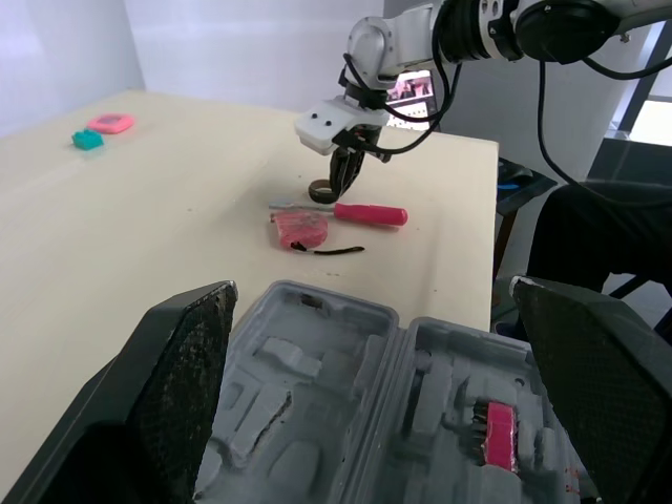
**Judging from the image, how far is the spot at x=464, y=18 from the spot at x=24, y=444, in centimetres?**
About 44.8 centimetres

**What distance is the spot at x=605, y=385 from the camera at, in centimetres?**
About 6.8 centimetres

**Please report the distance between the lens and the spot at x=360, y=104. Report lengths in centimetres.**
About 42.4 centimetres

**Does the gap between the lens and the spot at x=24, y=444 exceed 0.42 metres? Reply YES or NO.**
NO

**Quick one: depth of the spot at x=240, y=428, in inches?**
About 10.3 inches

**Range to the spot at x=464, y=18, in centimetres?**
About 33.9 centimetres

